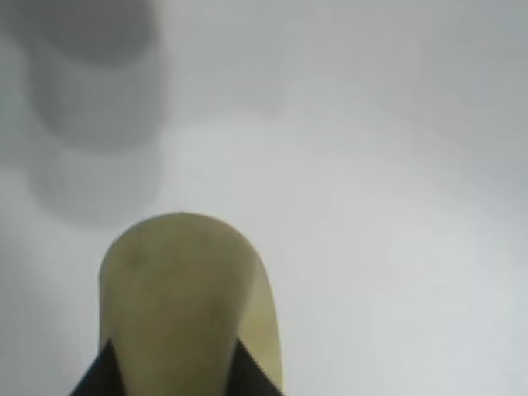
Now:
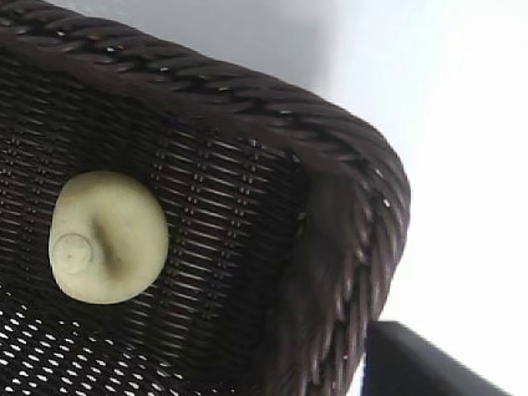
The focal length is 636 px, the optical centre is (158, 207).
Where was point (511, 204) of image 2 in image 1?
[80, 165]
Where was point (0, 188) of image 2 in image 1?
out of view
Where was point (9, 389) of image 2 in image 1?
out of view
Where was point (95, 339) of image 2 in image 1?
out of view
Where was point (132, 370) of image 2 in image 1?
out of view
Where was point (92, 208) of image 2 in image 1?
out of view
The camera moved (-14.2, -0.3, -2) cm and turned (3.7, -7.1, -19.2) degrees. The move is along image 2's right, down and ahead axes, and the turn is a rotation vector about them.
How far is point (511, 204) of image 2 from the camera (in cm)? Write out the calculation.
Same point in image 1: (80, 165)
Lens distortion: small
Without the rotation = (80, 165) rotated by (-3.7, 7.1, 19.2) degrees = (169, 196)
Parallax in x = 169 - 511 = -342 px
Pixels from centre = 169 - 158 = 11 px
Depth = (focal length * move right - pixels from centre * move ahead) / parallax = (636 * (-14.2) - 11 * (-2)) / (-342) = (-9031.2 - (-22)) / (-342) = -9009.2 / (-342) = 26.3 cm
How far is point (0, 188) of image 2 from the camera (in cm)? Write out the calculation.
Same point in image 1: out of view, so can't triangulate
Estimated depth: about 33.7 cm
